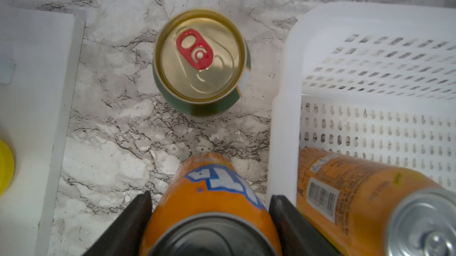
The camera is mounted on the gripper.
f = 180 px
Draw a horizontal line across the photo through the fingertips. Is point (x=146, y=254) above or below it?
Below.
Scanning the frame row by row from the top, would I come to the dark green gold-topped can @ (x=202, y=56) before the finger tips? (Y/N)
Y.
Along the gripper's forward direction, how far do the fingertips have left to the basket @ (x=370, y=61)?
Around 0.084 m.
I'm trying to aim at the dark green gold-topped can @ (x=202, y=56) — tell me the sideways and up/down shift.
0.004 m left; 0.064 m up.
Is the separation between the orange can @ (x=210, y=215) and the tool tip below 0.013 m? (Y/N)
N.
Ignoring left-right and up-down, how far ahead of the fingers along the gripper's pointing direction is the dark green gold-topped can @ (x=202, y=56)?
Around 0.041 m.
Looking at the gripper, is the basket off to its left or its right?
Right.
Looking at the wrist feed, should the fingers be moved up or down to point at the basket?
Up.
